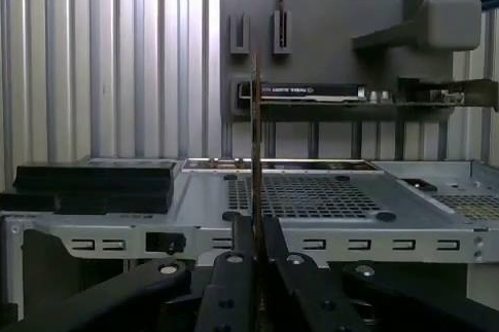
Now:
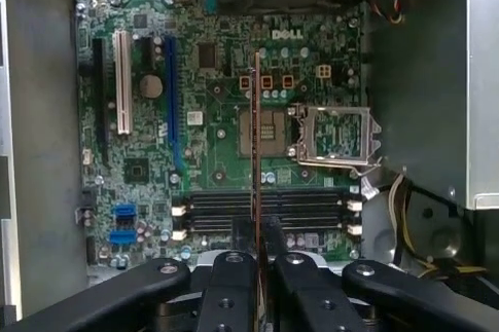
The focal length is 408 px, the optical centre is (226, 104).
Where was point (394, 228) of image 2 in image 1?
out of view
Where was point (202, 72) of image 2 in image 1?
hidden
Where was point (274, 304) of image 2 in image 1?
on the gripper
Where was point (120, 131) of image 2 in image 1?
hidden
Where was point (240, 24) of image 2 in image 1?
hidden
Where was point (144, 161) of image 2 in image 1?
hidden
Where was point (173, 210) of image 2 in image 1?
out of view
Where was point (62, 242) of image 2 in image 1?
out of view
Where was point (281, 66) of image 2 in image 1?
hidden
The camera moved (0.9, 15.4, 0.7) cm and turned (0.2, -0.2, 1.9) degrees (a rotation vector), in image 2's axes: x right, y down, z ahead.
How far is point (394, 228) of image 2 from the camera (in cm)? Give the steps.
In image 1: out of view, so can't triangulate
Depth by eye: about 36.7 cm
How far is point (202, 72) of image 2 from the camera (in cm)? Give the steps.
In image 1: hidden, so can't triangulate
Depth by eye: about 35.2 cm
